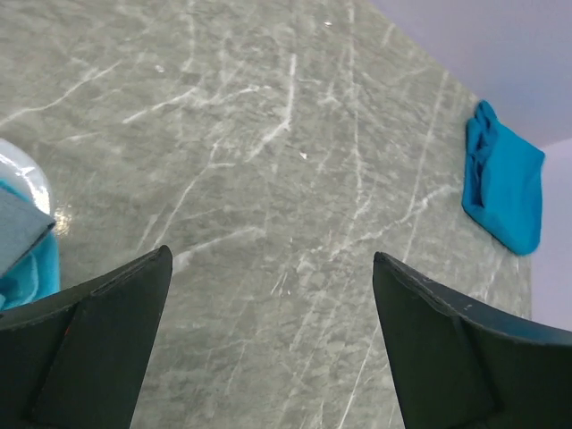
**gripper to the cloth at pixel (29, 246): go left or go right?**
Left

